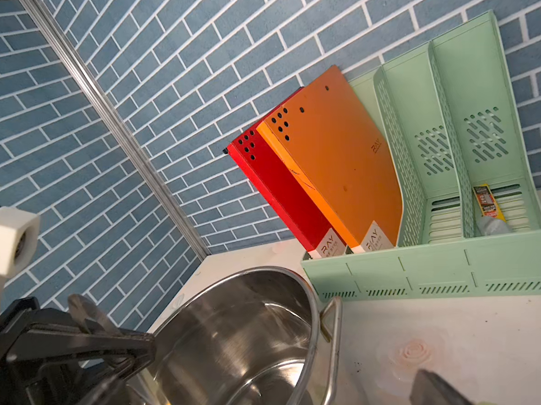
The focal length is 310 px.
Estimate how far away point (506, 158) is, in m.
0.501
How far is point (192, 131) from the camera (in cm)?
83.7
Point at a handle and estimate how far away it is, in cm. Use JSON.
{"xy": [332, 335], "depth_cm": 27.3}
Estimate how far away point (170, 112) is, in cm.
83.6
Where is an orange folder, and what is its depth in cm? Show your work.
Position in the image: (322, 134)
Opposite edges: (294, 94), (398, 229)
Apparent size = sqrt((398 - 294)^2 + (229 - 94)^2) = 170 px
True size ≈ 26.8 cm
Distance = focal length * true size / apparent size = 310 * 26.8 / 170 = 48.9 cm
